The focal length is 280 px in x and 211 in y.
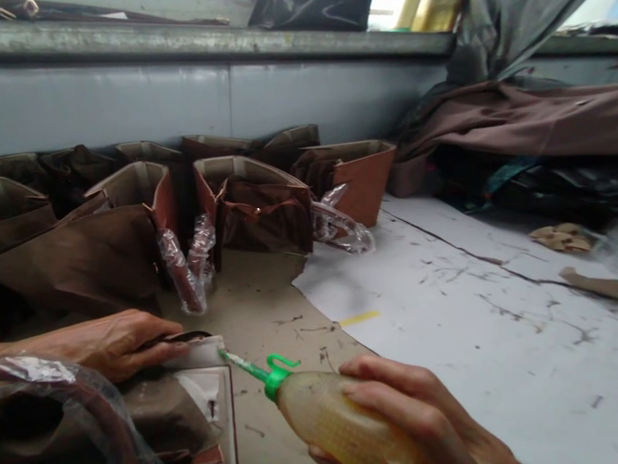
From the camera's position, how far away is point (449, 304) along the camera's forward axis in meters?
0.52

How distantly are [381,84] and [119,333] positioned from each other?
1250 mm

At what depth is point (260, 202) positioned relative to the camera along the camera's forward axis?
1.563ft

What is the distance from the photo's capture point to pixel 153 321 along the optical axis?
0.723 ft

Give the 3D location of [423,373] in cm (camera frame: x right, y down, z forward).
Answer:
(5.6, 10.0, 19.0)

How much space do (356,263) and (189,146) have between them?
54.0cm

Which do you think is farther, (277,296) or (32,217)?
(277,296)

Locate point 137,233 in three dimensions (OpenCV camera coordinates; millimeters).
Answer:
(-240, 6, 359)

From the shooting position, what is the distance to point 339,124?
3.552ft

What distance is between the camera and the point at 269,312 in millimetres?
439

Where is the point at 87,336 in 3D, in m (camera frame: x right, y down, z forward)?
(-0.159, 0.105, 0.182)

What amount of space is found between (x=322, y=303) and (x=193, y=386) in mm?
269

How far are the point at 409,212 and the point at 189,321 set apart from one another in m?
0.64

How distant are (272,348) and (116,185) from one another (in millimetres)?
398

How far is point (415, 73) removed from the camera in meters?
1.11

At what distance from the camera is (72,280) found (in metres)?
0.27

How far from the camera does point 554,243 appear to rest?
0.70 meters

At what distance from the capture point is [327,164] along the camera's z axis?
0.56 m

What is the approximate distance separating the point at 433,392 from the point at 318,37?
781mm
